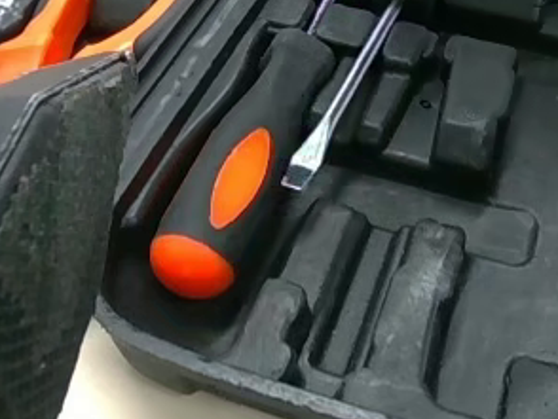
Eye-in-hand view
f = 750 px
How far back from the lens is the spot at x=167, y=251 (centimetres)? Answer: around 19.0 centimeters
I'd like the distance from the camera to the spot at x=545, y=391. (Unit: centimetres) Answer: around 17.9 centimeters
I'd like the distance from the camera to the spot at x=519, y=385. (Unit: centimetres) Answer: around 18.2 centimeters
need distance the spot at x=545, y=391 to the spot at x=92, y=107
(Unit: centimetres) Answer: around 13.8 centimeters
